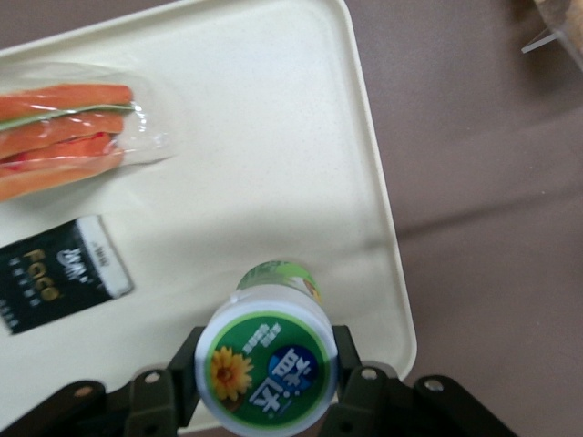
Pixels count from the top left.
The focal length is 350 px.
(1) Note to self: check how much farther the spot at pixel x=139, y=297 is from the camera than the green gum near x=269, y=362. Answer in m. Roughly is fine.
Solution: roughly 0.11 metres
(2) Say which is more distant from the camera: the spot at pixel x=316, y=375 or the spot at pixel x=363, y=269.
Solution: the spot at pixel x=363, y=269
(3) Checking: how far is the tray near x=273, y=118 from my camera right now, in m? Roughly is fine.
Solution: roughly 0.22 metres
